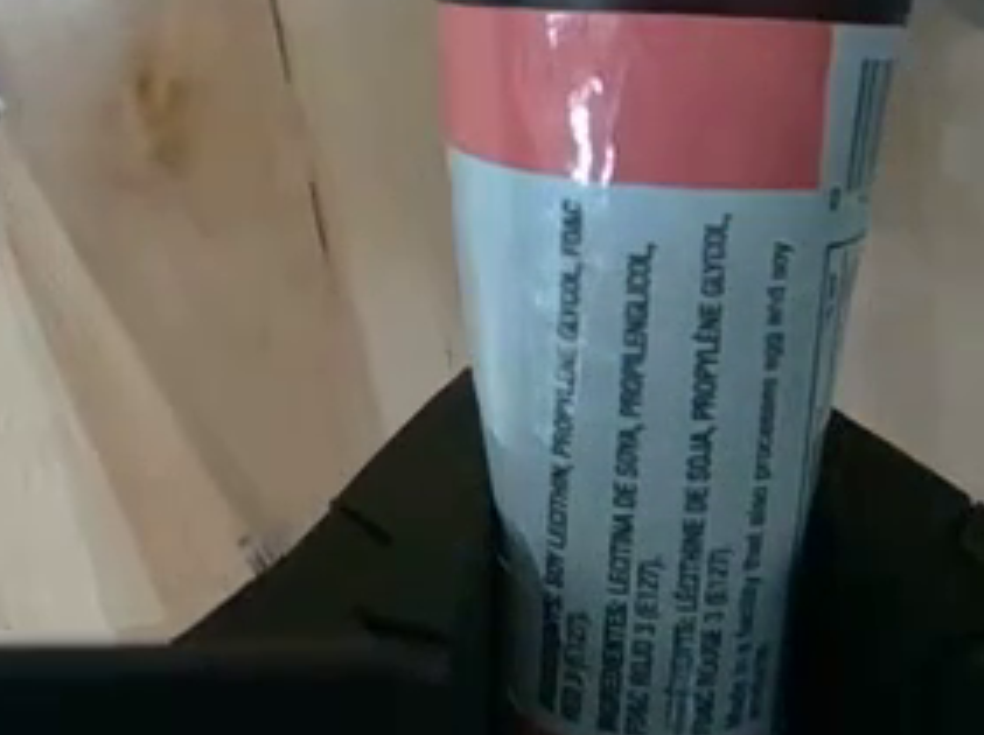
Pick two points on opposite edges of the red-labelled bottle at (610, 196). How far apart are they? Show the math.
True size ≈ 2.4 cm
Opposite edges: (453, 196), (866, 196)
Apparent size = 866 − 453 = 413 px
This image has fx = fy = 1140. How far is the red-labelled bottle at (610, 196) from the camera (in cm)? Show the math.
Distance from the camera = focal length × true size ÷ apparent size = 1140 × 2.4 ÷ 413 = 6.6 cm
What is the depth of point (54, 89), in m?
0.12
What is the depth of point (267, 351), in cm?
13.4
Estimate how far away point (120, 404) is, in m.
0.14
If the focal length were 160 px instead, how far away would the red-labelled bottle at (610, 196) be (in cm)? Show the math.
Distance from the camera = focal length × true size ÷ apparent size = 160 × 2.4 ÷ 413 = 0.9 cm
